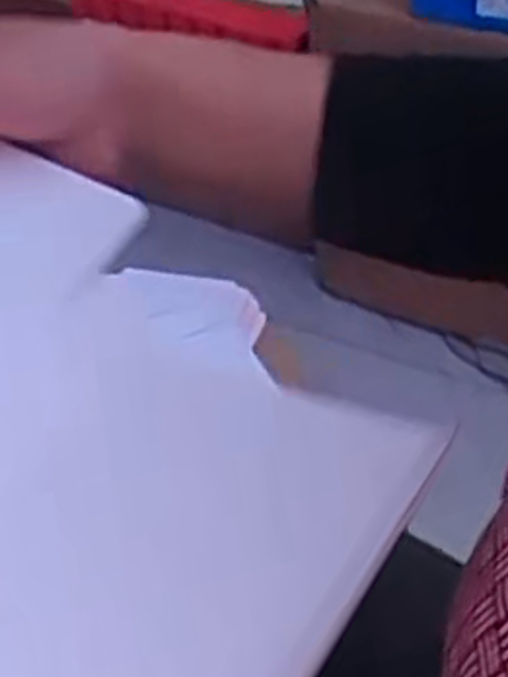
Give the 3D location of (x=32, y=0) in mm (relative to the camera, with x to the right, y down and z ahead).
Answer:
(-310, -469, 1691)

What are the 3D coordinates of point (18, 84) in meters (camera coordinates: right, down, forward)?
(-0.092, -0.099, 0.470)

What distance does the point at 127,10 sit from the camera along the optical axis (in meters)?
1.34

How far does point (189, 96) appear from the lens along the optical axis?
472 millimetres

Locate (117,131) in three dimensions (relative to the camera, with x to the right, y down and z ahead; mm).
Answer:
(-54, -82, 472)

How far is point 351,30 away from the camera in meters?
1.13

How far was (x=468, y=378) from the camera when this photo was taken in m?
1.27

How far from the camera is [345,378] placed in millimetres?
1254

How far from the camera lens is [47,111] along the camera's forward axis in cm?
47.2

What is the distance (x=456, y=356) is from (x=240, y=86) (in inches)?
32.72

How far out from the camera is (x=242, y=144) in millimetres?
478

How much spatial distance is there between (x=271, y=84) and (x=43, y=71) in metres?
0.09

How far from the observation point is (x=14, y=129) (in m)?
0.47

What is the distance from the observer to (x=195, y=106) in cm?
47.3

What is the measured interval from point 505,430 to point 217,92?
854mm

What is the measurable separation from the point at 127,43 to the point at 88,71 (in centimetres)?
1.9
